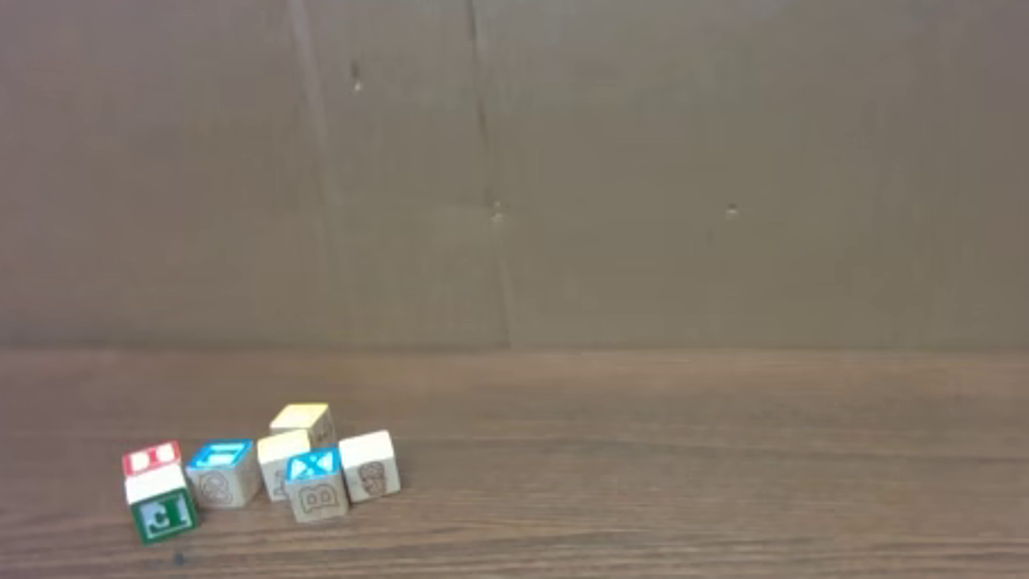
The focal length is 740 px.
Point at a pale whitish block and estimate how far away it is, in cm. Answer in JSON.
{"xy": [369, 453], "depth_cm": 44.5}
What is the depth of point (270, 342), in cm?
68.8
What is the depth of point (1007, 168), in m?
0.541
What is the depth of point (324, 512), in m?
0.432
